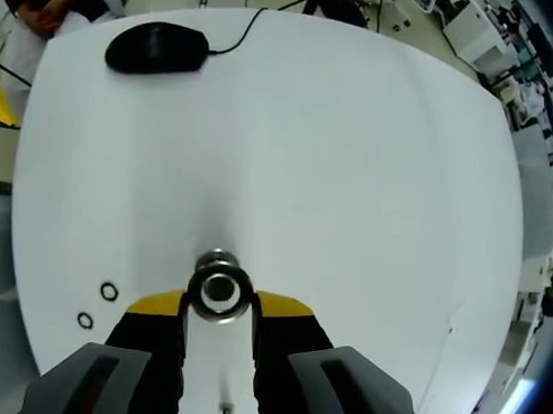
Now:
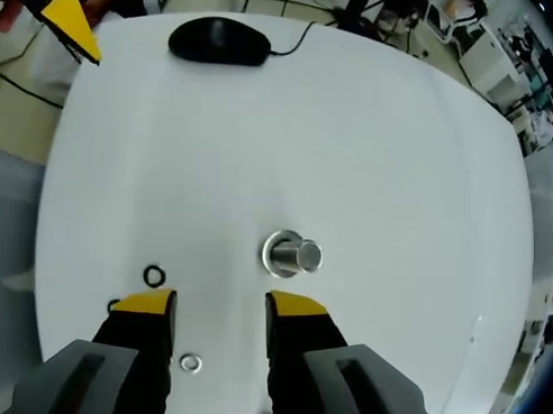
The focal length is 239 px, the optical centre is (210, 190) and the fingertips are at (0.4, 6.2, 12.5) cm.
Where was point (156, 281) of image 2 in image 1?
[111, 295]
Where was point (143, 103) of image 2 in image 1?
[83, 126]
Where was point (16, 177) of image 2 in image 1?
out of view
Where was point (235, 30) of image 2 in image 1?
[171, 35]
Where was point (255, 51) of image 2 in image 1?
[192, 54]
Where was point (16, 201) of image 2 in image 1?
out of view
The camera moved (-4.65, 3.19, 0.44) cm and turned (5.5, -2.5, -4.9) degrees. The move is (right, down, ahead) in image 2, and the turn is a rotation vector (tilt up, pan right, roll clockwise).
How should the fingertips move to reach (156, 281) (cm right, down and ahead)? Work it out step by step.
Match in image 1: (111, 295)
Lens distortion: too large to triangulate
Depth by eye ≈ 18.0 cm
Right of the camera ≈ -4.4 cm
Down from the camera ≈ 7.4 cm
From the fingertips = (right, down, depth) − fingertips = (-4.4, 7.4, 18.0) − (0.4, 6.2, 12.5) = (-4.8, 1.2, 5.5) cm
Between the fingers? no
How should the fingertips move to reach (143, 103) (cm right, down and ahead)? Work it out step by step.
Match in image 1: (83, 126)
Lens distortion: too large to triangulate
Depth by eye ≈ 22.2 cm
Right of the camera ≈ -6.7 cm
Down from the camera ≈ -8.7 cm
From the fingertips = (right, down, depth) − fingertips = (-6.7, -8.7, 22.2) − (0.4, 6.2, 12.5) = (-7.1, -14.9, 9.7) cm
Between the fingers? no
